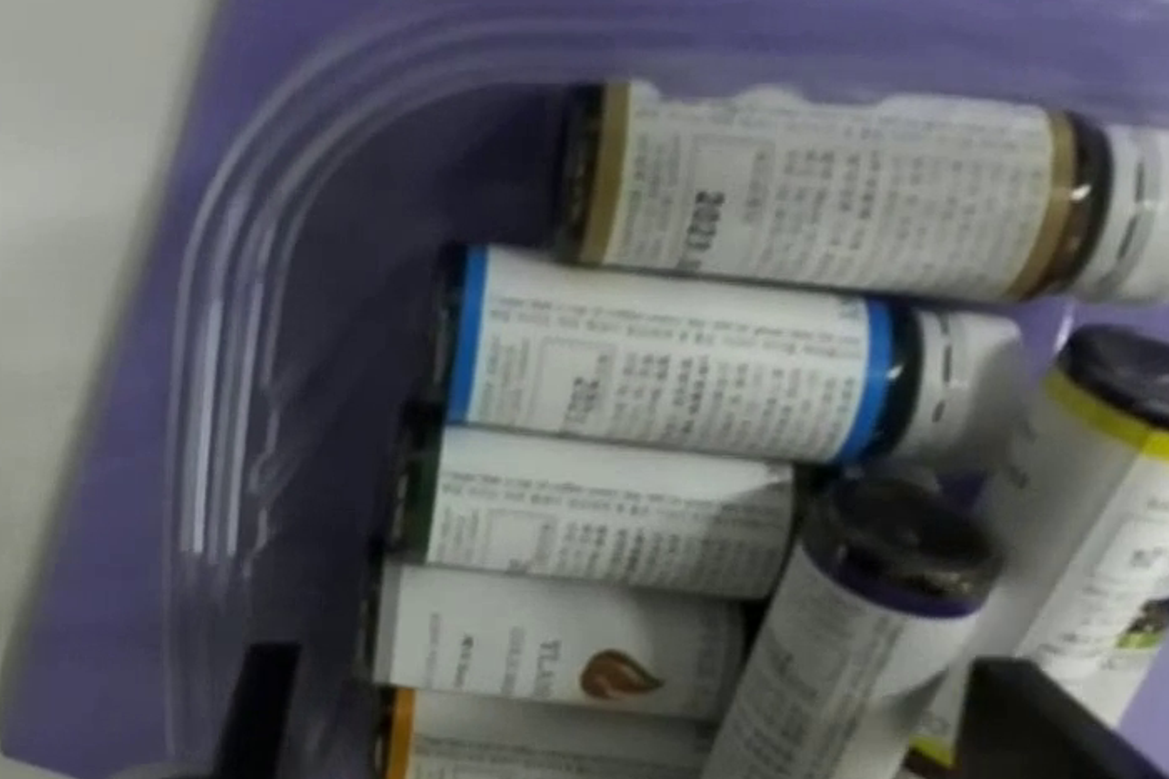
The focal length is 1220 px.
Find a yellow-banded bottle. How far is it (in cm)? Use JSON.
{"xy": [1093, 519], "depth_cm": 14.7}
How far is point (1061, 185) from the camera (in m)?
0.144
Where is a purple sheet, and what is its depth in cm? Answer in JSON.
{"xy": [87, 686], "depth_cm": 23.2}
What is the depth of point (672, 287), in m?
0.157
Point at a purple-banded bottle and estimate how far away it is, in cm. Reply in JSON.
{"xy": [819, 718], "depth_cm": 16.1}
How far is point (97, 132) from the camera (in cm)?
17.5
